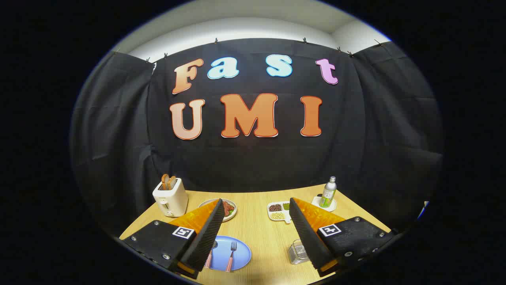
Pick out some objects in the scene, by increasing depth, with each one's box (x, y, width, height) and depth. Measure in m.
- white toaster: [153, 178, 35, 39], 0.445 m
- bottle: [319, 176, 17, 32], 0.493 m
- white coaster: [312, 196, 25, 16], 0.593 m
- orange letter: [172, 59, 32, 36], 0.735 m
- orange letter: [170, 99, 35, 41], 0.794 m
- orange letter: [221, 93, 57, 45], 0.796 m
- orange letter: [300, 96, 22, 41], 0.829 m

